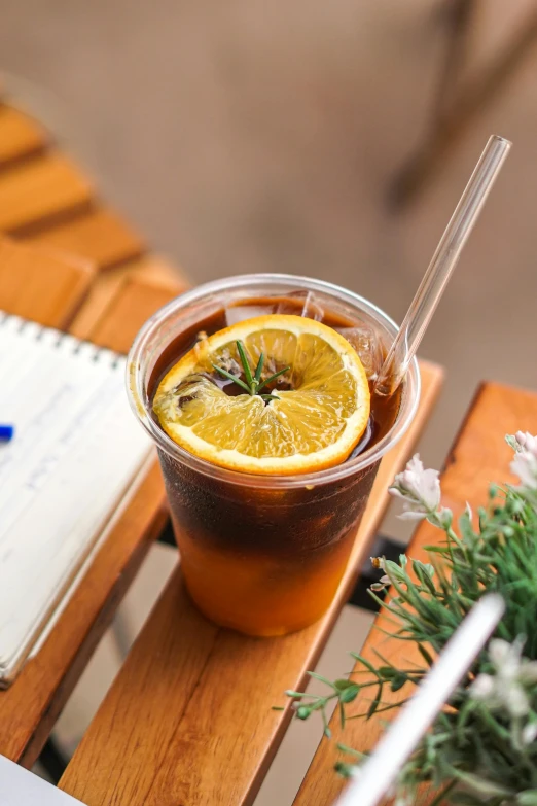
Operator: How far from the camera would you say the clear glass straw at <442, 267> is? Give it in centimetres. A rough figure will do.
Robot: About 39 centimetres.
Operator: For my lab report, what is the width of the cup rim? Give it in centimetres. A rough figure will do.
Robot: About 9 centimetres.
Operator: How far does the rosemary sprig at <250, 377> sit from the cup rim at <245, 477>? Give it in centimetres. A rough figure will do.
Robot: About 4 centimetres.
